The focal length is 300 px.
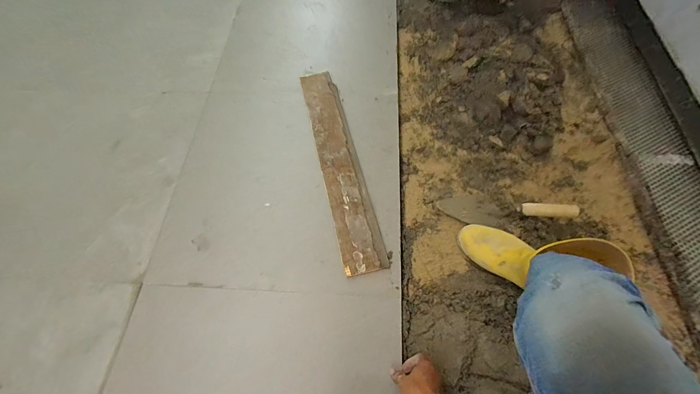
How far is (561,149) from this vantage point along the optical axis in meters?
0.856

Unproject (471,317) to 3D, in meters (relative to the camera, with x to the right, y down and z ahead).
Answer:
(0.262, 0.259, 0.653)

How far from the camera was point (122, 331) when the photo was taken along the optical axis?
658 millimetres

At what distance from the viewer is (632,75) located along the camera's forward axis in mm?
951

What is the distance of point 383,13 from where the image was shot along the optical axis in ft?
3.675

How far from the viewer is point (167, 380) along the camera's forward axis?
0.600 meters

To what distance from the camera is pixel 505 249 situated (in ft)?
2.254

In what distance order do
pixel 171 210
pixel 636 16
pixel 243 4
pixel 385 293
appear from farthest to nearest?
pixel 243 4 > pixel 636 16 > pixel 171 210 > pixel 385 293

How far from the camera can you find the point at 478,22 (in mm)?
969

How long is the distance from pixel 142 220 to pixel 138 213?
26 mm

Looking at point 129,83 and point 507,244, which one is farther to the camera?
point 129,83

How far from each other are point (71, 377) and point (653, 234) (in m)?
1.325

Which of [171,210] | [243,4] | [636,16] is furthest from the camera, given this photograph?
[243,4]

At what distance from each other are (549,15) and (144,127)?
4.557ft

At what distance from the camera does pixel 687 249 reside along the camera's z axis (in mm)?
693

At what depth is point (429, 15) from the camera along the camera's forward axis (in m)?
1.092

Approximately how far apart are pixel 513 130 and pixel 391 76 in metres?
0.398

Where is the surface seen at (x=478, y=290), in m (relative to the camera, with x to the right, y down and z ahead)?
(0.293, 0.214, 0.693)

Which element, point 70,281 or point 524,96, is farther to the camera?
point 524,96

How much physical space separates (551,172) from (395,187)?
0.432 meters

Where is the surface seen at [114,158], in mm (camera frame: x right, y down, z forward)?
(-683, -111, 881)

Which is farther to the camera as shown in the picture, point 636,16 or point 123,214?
point 636,16

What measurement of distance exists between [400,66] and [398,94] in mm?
133
